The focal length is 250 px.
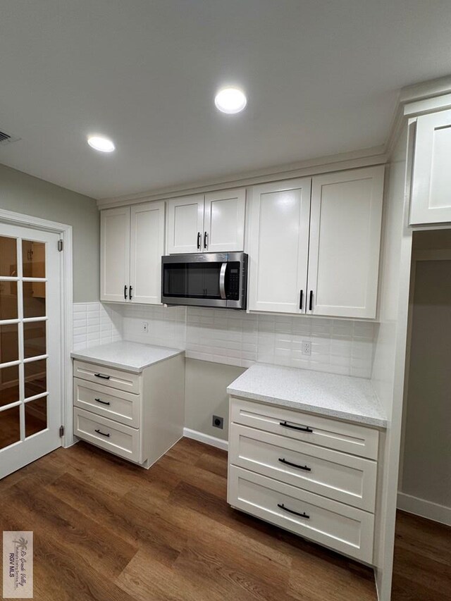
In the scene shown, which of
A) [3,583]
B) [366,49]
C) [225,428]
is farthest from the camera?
[225,428]

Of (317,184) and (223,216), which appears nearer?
(317,184)

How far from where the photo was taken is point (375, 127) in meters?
1.35

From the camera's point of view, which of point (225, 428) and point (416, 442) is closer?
point (416, 442)

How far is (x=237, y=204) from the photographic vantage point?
1.96 meters

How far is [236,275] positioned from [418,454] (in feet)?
5.93

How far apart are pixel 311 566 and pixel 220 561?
0.51 m

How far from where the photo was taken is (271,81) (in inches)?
41.9

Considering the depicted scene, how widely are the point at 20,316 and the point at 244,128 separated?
2.20 m

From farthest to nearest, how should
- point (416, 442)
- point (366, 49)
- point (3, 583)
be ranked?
point (416, 442)
point (3, 583)
point (366, 49)

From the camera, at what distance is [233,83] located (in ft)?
3.56

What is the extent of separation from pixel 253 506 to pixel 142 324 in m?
1.97

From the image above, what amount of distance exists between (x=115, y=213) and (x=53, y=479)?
2395 millimetres

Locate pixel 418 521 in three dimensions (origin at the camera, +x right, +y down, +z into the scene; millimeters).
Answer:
(1336, 1523, 1729)

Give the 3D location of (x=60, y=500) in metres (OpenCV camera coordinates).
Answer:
(-1.20, 1.45, 1.82)

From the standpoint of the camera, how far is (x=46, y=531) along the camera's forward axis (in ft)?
5.22

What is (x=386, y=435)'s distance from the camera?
4.21 ft

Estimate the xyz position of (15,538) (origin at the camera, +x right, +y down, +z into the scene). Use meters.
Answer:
(-1.30, 1.47, 1.54)

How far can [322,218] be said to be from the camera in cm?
170

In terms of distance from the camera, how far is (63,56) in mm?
973

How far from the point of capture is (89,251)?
2.59 metres

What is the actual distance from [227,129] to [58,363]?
7.90 ft

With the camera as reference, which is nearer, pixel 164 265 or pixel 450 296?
pixel 450 296
